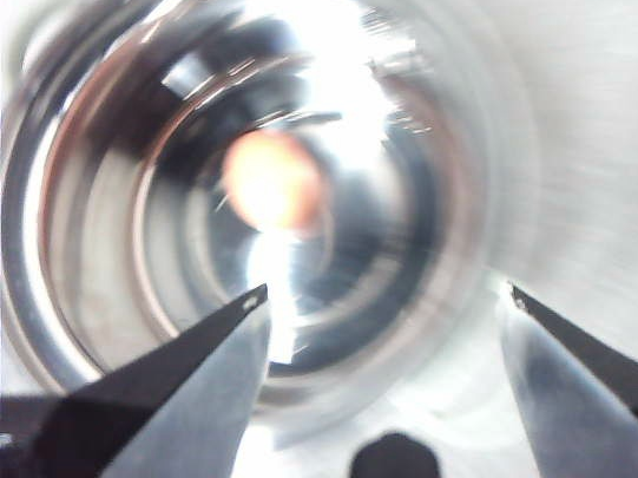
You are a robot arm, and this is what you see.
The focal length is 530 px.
[request] If you faced the camera, which of your ears, left or right, would be farther from the pot at pixel (x=118, y=148)?
(a) left (b) right
[reply] a
[request] Would turning the camera left swing it away from or toward the pot at pixel (x=118, y=148)?
(a) away from (b) toward
[reply] b
